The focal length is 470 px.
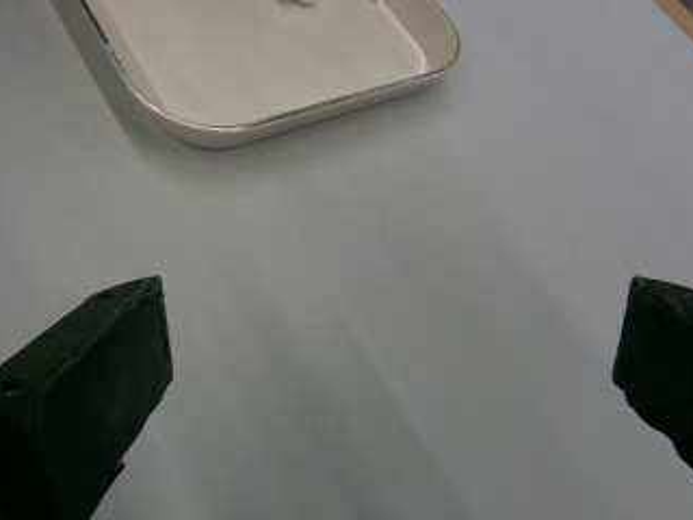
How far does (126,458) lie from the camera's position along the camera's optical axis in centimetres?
12.2

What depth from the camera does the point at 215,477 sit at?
0.126m

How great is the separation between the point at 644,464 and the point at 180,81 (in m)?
0.222

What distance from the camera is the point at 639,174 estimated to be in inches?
9.56

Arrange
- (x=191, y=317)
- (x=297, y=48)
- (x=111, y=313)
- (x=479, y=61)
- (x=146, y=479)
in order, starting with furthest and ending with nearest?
1. (x=479, y=61)
2. (x=297, y=48)
3. (x=191, y=317)
4. (x=146, y=479)
5. (x=111, y=313)

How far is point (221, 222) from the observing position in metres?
0.161

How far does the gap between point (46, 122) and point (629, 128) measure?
0.911ft

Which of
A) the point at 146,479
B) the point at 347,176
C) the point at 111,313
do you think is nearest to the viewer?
the point at 111,313

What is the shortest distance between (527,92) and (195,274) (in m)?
0.195

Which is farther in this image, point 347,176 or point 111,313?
point 347,176

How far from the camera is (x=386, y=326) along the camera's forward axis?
0.531 feet

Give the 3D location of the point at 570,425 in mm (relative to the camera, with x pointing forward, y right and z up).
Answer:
(165, 79, -59)

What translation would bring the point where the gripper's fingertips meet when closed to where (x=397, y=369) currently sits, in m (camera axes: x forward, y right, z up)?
(0.044, 0.008, -0.030)

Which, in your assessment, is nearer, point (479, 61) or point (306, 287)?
point (306, 287)

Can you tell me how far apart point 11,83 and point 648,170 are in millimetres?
288

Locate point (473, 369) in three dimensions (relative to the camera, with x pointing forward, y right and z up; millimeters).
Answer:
(164, 44, -38)

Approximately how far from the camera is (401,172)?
19.5cm

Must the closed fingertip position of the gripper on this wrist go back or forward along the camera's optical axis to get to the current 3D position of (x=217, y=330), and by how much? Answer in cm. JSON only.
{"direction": "forward", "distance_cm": 3.2}

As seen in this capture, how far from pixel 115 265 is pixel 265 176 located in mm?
60

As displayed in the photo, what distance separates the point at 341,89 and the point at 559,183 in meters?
0.111

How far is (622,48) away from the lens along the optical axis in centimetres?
29.6

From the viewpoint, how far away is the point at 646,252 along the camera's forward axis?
0.218 m

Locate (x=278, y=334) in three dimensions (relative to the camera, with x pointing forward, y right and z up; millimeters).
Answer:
(149, -22, -24)

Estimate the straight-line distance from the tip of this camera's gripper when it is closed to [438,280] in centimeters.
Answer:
6.9

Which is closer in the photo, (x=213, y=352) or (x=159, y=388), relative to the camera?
(x=159, y=388)

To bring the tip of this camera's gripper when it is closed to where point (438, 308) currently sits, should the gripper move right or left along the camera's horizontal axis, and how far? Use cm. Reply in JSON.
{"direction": "right", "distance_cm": 2.4}

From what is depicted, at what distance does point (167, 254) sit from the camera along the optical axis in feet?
0.493
